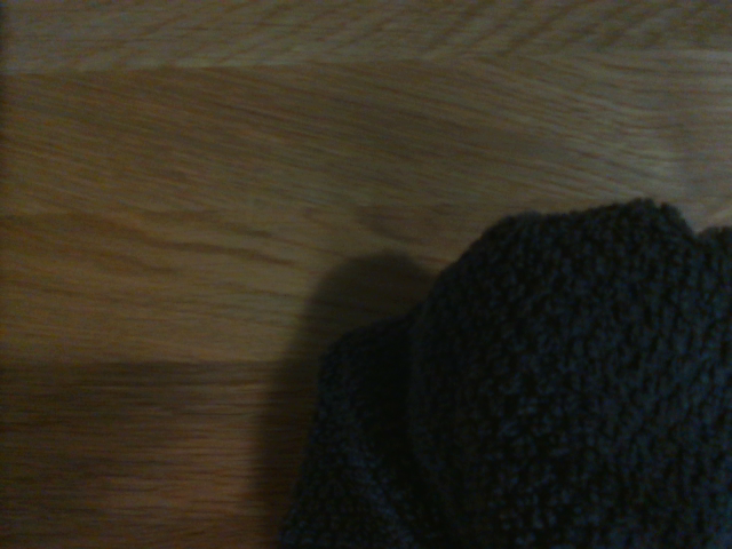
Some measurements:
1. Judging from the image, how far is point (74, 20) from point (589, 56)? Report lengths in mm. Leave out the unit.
179
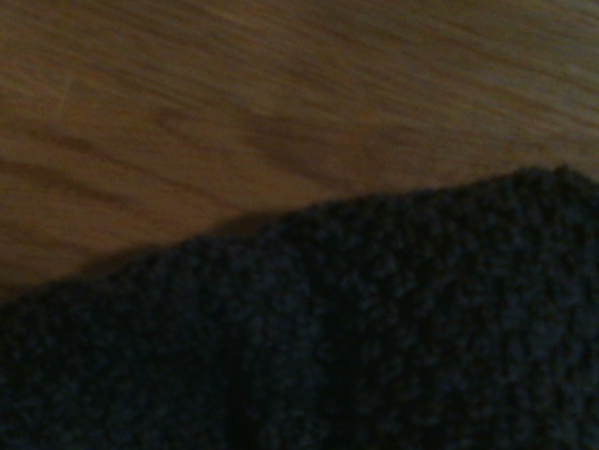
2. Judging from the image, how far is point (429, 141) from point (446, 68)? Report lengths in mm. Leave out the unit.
15
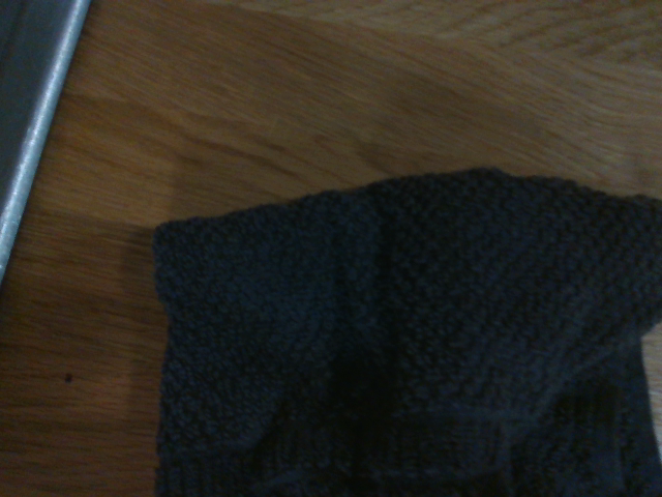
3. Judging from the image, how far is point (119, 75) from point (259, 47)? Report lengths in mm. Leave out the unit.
60
